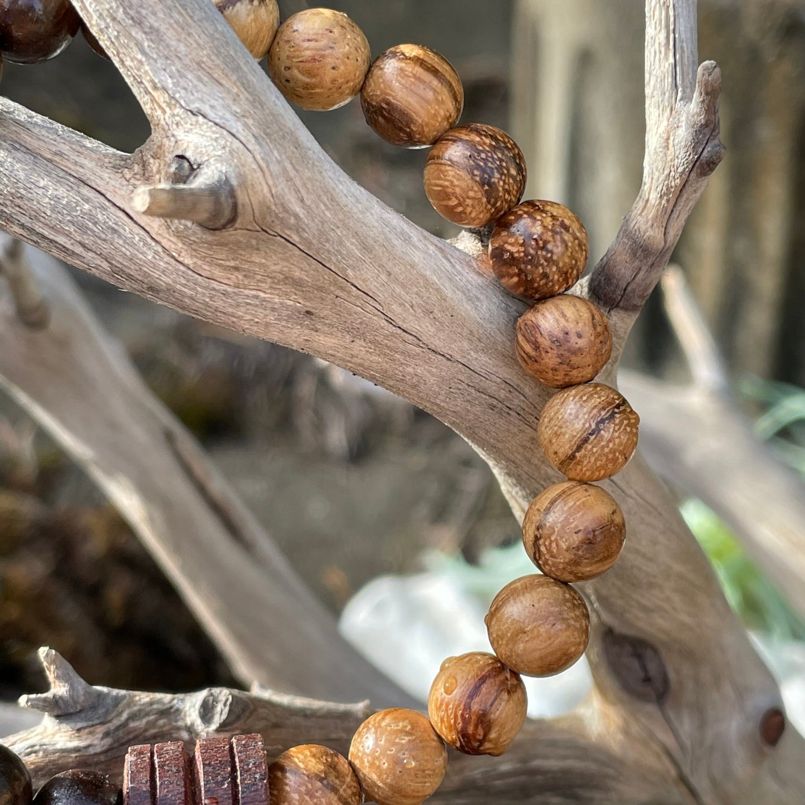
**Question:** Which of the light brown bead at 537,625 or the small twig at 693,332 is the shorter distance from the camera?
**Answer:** The light brown bead.

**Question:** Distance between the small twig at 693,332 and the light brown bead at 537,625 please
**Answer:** Roughly 0.071 m.

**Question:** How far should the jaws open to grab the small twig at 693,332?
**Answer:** Roughly 0.004 m.

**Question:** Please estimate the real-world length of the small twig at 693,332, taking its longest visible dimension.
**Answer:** Roughly 0.016 m.

